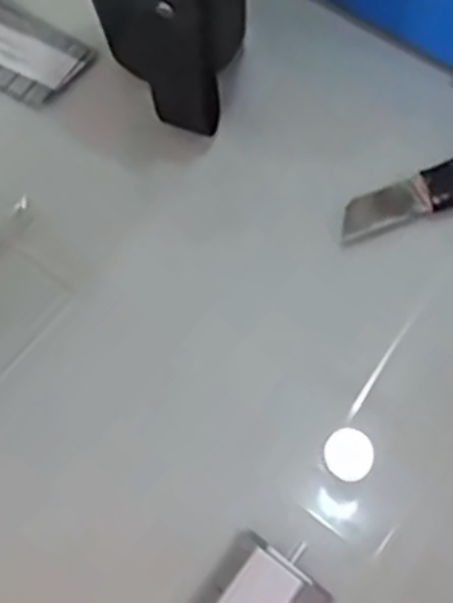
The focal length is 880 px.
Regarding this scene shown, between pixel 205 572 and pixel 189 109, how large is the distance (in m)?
0.195

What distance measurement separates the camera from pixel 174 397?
0.358 metres

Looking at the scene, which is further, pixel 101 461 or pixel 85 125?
pixel 85 125

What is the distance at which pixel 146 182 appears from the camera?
1.318 feet

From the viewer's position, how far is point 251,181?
400mm

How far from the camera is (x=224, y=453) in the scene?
346mm

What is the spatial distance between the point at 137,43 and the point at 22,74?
0.250ft

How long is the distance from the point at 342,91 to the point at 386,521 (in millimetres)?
203

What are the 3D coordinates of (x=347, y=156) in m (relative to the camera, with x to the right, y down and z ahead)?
(0.057, -0.068, 0.403)

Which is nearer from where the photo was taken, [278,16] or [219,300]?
[219,300]

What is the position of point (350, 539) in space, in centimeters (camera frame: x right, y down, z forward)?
(4.6, 8.8, 32.8)

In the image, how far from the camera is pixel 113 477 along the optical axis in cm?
34.3

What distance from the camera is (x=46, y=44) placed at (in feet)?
1.409

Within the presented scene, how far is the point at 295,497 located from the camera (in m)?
0.336

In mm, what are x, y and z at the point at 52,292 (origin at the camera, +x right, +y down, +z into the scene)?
(-73, -4, 376)

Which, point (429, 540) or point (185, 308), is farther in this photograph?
point (185, 308)

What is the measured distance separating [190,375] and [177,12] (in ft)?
0.478

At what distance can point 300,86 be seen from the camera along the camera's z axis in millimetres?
414

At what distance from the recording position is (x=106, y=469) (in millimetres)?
344

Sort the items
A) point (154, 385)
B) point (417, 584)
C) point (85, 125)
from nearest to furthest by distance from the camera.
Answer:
point (417, 584), point (154, 385), point (85, 125)

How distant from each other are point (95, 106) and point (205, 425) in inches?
6.59

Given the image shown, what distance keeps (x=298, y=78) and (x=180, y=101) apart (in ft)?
0.211

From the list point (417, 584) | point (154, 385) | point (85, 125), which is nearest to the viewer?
point (417, 584)
